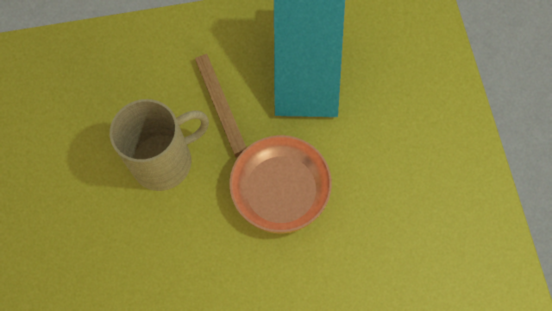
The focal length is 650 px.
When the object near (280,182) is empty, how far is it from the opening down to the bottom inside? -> 1 in
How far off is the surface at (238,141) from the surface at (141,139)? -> 5 in
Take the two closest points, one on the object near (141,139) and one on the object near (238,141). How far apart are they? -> 1 in
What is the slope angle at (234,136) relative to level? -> 1°
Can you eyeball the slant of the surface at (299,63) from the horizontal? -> 57°
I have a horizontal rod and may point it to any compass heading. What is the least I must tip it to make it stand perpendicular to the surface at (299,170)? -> 90°
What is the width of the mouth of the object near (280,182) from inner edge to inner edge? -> 5 in
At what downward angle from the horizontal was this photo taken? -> 69°
